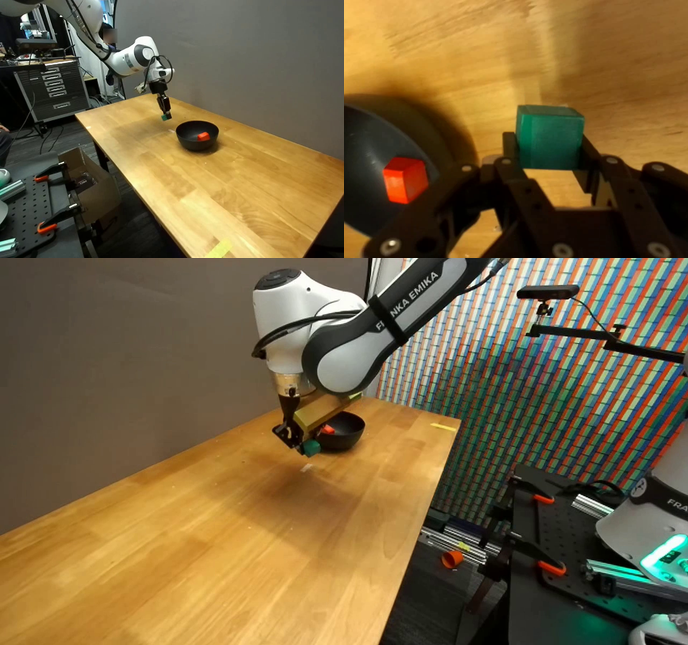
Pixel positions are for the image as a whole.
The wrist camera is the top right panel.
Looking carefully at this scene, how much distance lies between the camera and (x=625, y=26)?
18.4 cm

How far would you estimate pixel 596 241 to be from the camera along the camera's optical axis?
0.084 metres

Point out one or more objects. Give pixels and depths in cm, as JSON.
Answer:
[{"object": "green block", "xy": [551, 139], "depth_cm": 14.8}, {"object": "red block", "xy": [405, 180], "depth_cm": 26.7}]

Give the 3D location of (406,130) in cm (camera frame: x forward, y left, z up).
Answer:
(19.3, 8.2, -0.1)

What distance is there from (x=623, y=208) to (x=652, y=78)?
138 mm

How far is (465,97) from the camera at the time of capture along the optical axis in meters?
0.239

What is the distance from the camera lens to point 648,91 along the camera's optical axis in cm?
20.2

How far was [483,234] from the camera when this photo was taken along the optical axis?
0.337 meters

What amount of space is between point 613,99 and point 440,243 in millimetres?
173

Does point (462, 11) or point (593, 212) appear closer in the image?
point (593, 212)

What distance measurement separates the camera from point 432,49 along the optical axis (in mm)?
222

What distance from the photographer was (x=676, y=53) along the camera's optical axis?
0.610 ft

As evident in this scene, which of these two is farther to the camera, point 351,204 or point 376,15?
point 351,204

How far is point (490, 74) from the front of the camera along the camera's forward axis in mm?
223

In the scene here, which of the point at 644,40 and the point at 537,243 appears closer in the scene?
the point at 537,243

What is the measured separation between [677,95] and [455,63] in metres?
0.173

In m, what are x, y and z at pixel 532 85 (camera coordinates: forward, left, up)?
(0.219, -0.013, 0.036)

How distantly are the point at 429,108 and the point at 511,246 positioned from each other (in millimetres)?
201
